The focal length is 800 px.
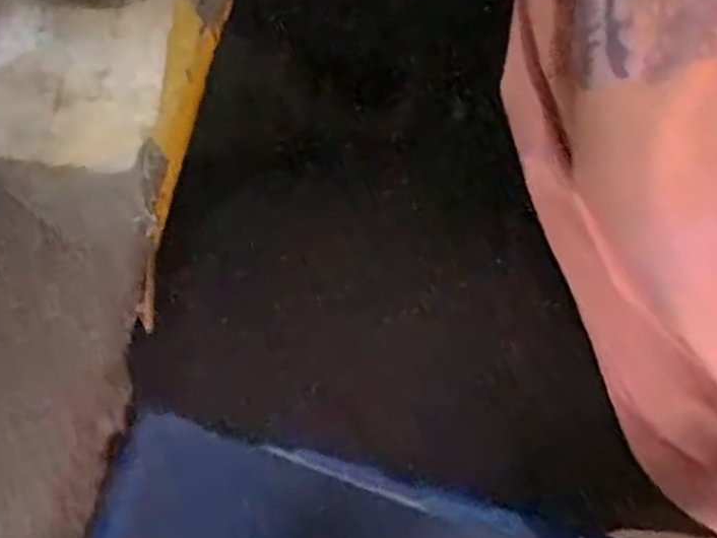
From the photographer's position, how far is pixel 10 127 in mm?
293

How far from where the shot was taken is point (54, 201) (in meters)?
0.295

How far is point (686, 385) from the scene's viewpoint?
14.57 inches

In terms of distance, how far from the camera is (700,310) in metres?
0.292

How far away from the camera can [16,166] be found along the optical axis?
0.292 meters

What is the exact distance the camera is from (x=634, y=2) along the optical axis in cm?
29.4

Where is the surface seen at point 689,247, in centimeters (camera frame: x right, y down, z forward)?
(10.5, -1.0, 28.5)

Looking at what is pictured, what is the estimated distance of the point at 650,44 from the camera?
0.286m

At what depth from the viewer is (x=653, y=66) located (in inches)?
11.18

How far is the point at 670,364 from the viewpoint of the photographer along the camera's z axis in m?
0.370
